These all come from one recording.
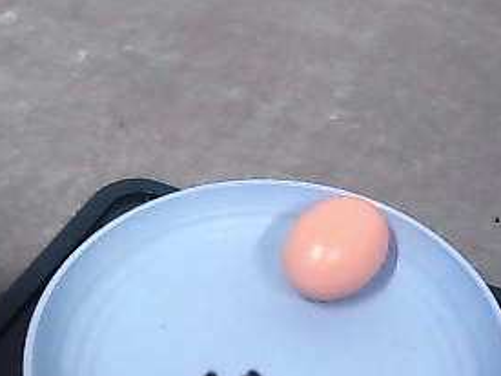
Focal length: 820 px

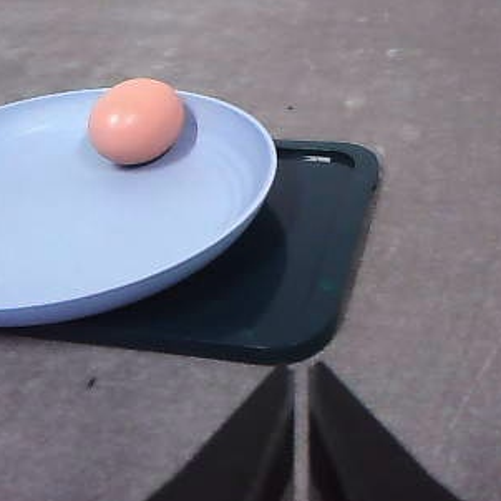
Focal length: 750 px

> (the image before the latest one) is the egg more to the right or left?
right
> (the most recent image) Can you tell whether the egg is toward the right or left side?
left
